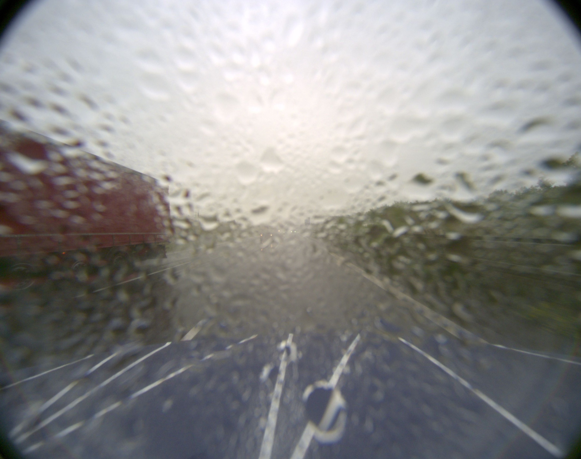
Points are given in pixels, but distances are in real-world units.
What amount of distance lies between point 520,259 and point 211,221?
58253mm

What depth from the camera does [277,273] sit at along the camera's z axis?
757 centimetres

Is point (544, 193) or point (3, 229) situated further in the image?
point (544, 193)

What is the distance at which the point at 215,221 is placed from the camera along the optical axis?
5890 cm

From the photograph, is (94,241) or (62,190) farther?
(94,241)

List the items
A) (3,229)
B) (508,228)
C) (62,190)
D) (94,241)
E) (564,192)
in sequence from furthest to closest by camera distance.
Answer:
(564,192) → (508,228) → (94,241) → (62,190) → (3,229)

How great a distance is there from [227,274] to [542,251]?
10085mm

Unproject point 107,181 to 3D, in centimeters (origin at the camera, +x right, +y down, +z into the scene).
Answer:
(-612, -167, 678)

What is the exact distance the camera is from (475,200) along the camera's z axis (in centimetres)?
5086

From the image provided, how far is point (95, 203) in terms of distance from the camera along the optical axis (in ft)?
20.8

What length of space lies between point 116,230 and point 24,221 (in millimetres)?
2379

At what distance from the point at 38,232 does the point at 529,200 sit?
214 feet

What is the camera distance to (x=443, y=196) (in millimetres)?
59017

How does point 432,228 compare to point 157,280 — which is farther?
point 432,228

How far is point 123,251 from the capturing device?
7.59 m

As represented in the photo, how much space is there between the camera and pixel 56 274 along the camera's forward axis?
524 cm

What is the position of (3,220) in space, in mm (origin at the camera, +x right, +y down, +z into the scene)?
(-6092, -231, 4307)

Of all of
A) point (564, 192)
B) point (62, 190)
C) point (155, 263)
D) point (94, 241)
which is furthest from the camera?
point (564, 192)

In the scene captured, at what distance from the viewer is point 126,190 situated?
7.55 metres

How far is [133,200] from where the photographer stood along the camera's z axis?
785 centimetres

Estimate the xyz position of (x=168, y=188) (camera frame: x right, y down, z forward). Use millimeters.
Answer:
(-6027, -2103, 9959)

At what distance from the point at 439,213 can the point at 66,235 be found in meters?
67.4

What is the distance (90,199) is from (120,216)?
1122 millimetres
